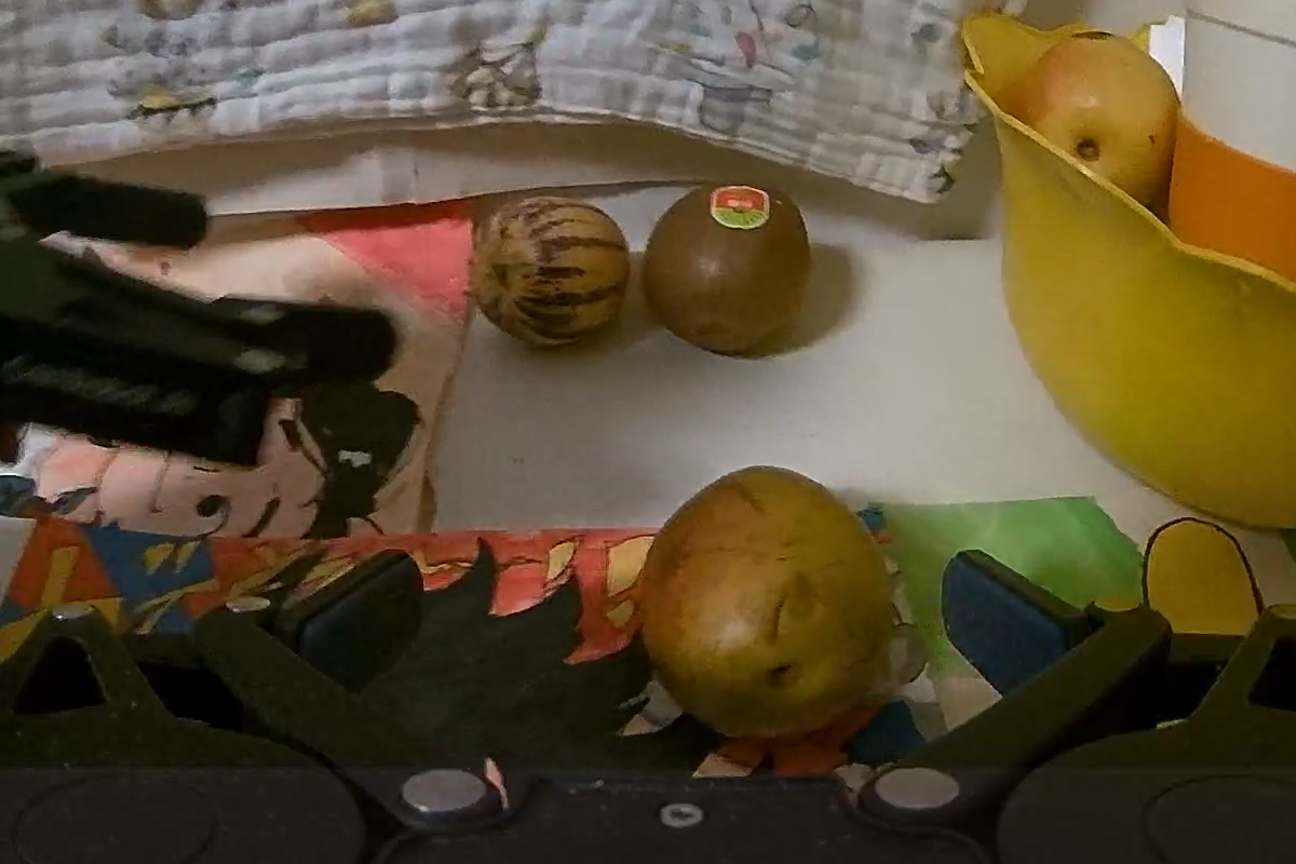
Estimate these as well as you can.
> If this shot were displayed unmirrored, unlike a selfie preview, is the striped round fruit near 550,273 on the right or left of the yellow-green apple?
left
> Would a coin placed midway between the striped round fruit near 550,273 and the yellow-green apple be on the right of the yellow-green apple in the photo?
no
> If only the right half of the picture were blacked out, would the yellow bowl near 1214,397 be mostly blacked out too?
yes
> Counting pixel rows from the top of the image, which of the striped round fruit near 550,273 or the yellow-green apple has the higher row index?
the yellow-green apple
